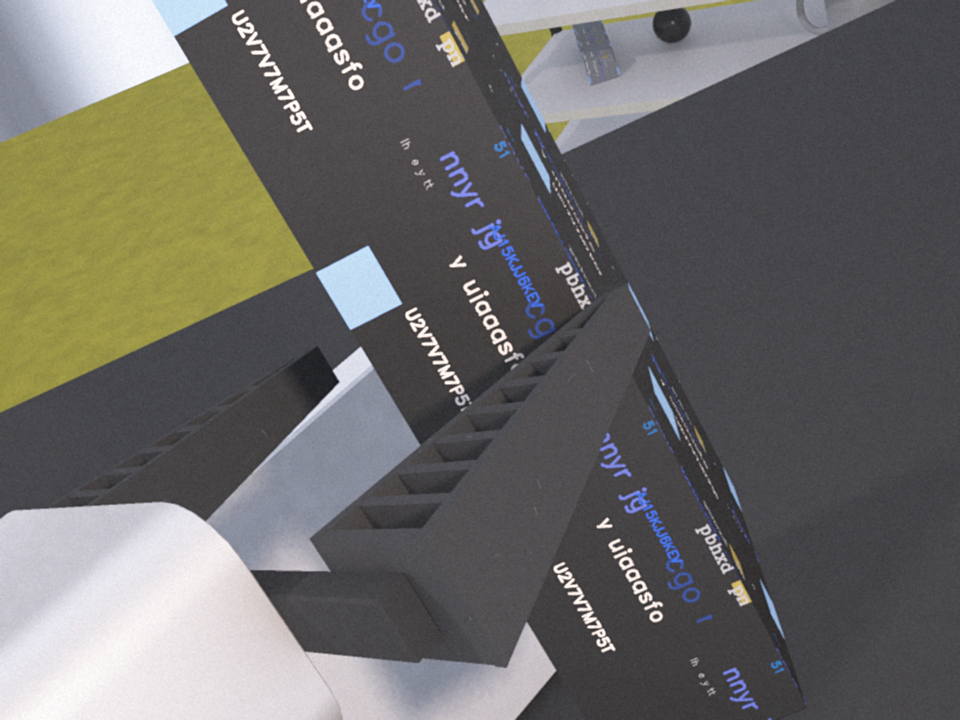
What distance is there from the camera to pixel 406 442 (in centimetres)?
42.6

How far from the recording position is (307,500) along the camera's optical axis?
1.306 ft

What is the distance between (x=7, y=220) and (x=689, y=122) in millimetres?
3425

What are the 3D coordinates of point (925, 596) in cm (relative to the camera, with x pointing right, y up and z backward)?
(16.9, -9.0, -48.9)

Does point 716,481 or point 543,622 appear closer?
point 543,622

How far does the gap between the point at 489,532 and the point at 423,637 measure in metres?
0.02

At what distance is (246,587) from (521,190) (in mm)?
78

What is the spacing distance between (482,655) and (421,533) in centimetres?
1.9

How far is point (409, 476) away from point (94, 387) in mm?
706

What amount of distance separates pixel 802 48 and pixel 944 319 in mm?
379

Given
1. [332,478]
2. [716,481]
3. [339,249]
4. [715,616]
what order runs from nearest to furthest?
1. [339,249]
2. [715,616]
3. [716,481]
4. [332,478]

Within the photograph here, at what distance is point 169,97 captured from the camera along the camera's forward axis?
14.646 ft

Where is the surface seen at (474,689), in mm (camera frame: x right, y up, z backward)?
(-2, -121, -473)

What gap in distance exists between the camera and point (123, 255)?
340.6cm

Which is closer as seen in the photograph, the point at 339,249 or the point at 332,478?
the point at 339,249

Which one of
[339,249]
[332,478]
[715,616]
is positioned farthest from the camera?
[332,478]

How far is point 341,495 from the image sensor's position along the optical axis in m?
0.41

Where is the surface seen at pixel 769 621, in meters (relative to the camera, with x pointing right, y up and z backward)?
(0.056, -0.051, -0.251)

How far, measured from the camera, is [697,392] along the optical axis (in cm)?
63.8

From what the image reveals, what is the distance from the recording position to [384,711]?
44.0 centimetres

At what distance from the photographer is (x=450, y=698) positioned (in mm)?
464

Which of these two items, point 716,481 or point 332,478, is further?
point 332,478

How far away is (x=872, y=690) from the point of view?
1.513 feet
